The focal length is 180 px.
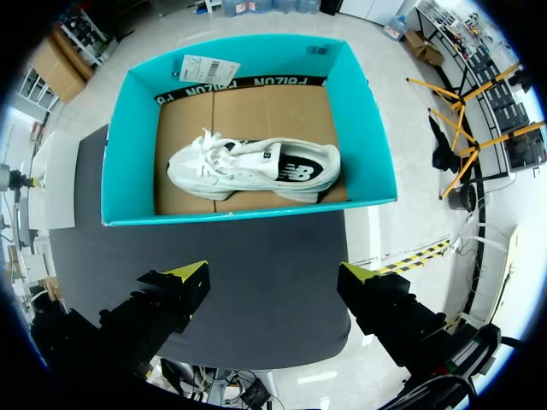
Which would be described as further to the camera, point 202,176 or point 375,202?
point 202,176

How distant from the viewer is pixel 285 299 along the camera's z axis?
324mm

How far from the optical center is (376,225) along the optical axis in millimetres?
1126

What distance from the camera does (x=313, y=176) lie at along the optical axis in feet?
0.954

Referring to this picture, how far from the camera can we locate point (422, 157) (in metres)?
1.177

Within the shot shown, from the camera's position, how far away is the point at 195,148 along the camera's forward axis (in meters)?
0.251

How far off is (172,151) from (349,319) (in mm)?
546

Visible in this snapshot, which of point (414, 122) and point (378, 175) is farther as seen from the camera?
point (414, 122)

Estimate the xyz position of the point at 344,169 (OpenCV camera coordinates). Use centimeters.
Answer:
(13.3, -6.1, 32.6)

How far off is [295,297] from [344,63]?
45.3 cm

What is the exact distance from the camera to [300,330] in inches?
12.61

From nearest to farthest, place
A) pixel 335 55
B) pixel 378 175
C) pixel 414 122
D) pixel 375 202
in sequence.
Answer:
1. pixel 375 202
2. pixel 378 175
3. pixel 335 55
4. pixel 414 122

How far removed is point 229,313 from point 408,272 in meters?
1.484

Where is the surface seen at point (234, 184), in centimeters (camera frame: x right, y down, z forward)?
(-5.6, -2.4, 24.6)

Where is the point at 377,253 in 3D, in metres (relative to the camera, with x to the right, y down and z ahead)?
(0.733, 0.372, 1.113)

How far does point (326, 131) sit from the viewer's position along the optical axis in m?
0.341

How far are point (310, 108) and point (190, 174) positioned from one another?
10.80 inches

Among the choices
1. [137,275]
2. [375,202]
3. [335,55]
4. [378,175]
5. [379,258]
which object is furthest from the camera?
[379,258]

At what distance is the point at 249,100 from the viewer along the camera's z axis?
0.341m

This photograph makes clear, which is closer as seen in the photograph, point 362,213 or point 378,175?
point 378,175

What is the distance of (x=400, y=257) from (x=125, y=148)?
63.60 inches

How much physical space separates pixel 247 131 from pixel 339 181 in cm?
20.4

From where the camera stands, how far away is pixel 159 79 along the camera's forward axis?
0.245 metres
